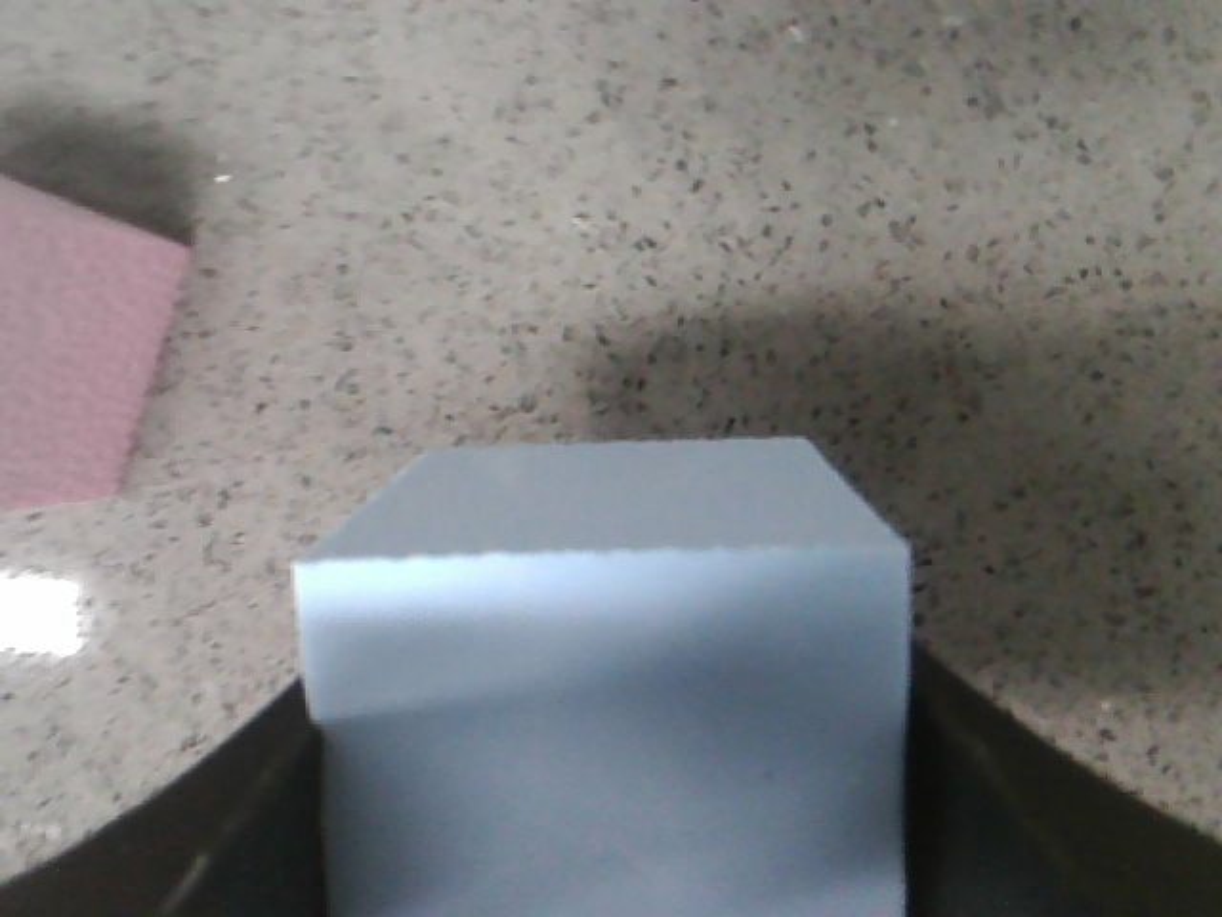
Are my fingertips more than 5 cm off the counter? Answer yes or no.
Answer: Yes
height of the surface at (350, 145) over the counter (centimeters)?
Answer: Approximately 0.0 cm
